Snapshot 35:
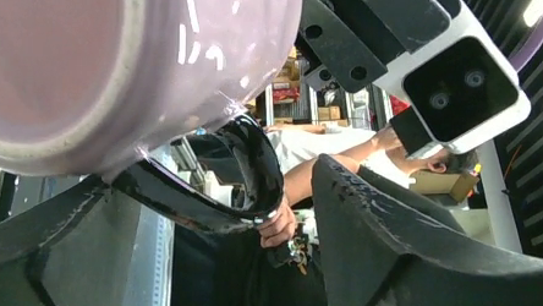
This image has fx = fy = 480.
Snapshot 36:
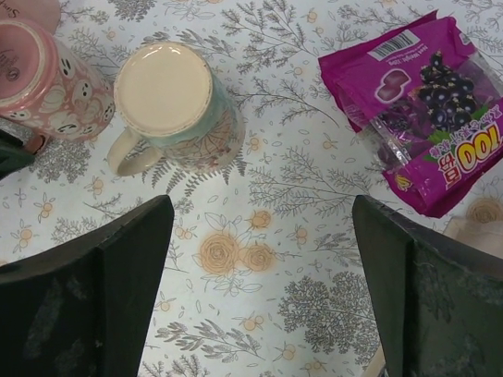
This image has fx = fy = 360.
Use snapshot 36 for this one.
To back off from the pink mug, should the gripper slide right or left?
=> right
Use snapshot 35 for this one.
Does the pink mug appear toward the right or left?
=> left
